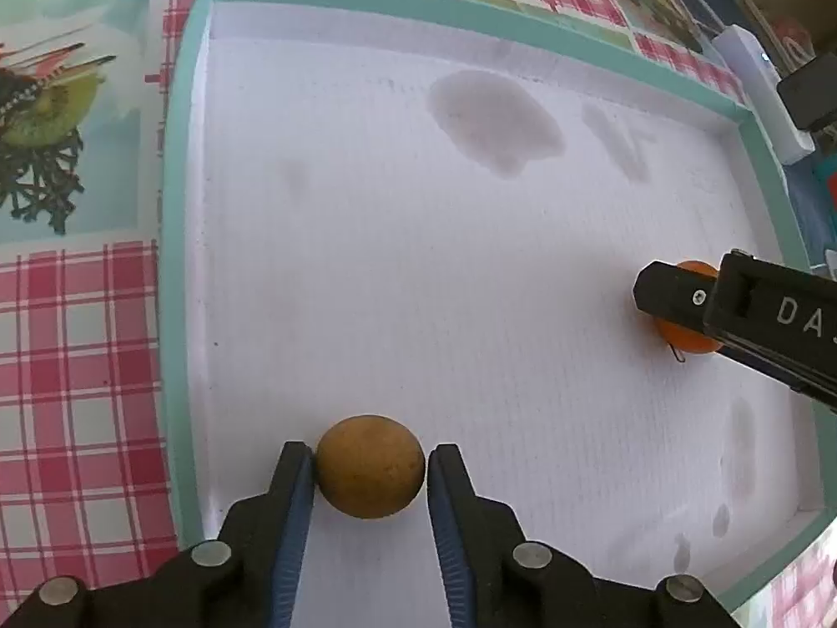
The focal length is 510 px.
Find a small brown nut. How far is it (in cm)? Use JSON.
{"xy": [367, 459], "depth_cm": 11.2}
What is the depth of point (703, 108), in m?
0.219
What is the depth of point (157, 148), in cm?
14.4
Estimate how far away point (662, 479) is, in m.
0.165
